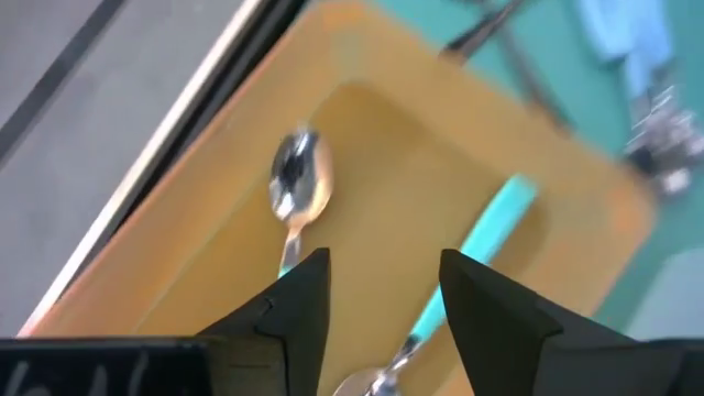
A hand reaching in from which edge of the photo is less likely to knock the teal handle seen at (509, 205), left or right?
[A] left
[B] right
Answer:
A
Would the teal handle seen at (509, 205) survive a crop that discards everything to the right of the gripper?
[A] no
[B] yes
Answer:
A
